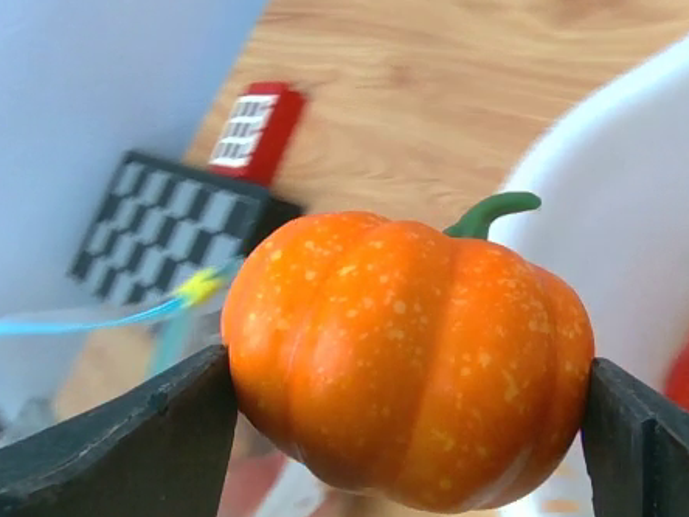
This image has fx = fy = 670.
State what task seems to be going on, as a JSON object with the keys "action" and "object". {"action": "gripping and holding up", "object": "orange pumpkin"}
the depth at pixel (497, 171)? approximately 45 cm
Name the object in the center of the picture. It is an orange pumpkin with a green stem, apparently a toy or decoration.
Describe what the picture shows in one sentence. Two dark gripper fingers hold an orange pumpkin with a green stem above a wood-grain surface, with a white rounded object at the right and a black-and-white checkered object and a red-and-white object blurred in the background.
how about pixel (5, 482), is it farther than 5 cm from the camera yes
